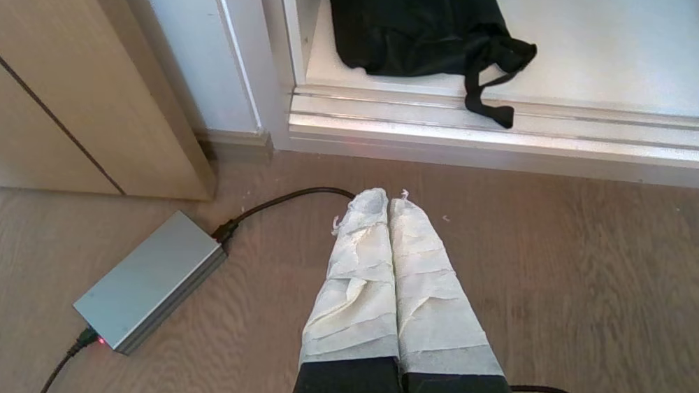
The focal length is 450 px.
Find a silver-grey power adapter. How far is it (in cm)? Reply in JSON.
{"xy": [130, 301], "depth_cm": 69.0}
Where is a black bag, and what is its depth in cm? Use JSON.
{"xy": [419, 22], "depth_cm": 80.8}
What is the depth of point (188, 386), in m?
0.689
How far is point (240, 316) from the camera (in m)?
0.735
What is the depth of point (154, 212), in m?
0.822
